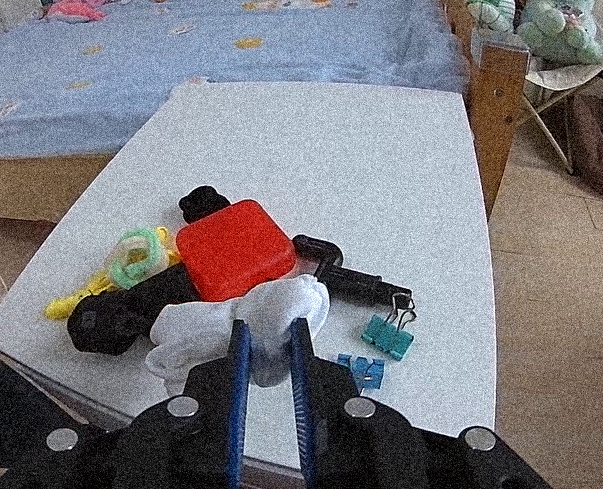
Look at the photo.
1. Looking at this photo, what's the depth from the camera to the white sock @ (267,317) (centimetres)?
12.7 centimeters
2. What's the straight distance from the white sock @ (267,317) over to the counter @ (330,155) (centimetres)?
22.6 centimeters
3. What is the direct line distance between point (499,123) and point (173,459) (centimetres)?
48.0 centimeters
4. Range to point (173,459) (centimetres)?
6.5 centimeters
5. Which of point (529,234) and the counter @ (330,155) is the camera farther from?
point (529,234)
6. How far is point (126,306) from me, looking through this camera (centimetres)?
20.0 centimeters
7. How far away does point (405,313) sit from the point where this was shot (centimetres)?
21.5 centimeters
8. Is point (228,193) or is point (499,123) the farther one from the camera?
point (499,123)
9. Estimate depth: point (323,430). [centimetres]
7.6 centimeters
